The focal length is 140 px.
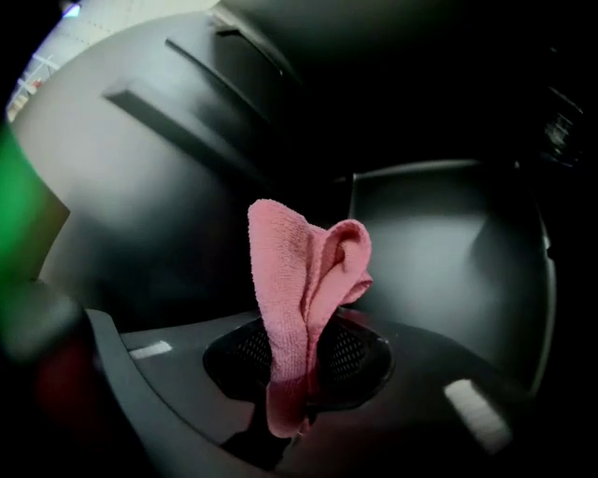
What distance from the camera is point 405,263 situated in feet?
0.479

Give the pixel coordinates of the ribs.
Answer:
(178, 132)

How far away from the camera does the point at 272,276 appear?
0.061m

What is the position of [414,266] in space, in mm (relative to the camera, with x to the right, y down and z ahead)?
(131, 39, 139)

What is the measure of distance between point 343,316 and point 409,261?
5.07 inches

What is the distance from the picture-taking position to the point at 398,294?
0.138m

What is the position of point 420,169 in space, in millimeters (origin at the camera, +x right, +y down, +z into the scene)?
(178, -97, 167)

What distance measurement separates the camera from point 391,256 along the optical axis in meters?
0.158

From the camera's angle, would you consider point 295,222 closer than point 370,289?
Yes

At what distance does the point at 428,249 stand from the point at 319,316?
0.157m

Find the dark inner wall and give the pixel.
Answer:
(141, 178)

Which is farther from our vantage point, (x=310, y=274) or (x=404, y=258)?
(x=404, y=258)

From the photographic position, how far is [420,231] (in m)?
0.147

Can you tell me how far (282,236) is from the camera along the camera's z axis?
6.5 cm

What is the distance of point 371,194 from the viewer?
20.2cm

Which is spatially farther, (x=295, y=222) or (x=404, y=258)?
(x=404, y=258)

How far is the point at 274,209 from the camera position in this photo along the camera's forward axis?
64mm

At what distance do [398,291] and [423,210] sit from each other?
0.110m

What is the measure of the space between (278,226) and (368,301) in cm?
15.3
